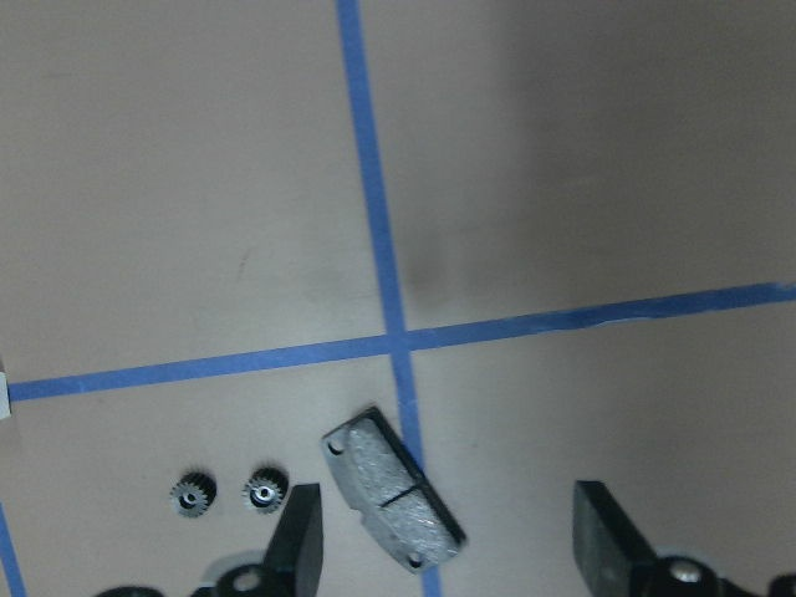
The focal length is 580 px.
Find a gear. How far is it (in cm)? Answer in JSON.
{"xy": [192, 496], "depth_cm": 31.8}
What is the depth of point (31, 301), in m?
0.307
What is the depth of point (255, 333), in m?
0.298
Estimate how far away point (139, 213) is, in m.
0.292
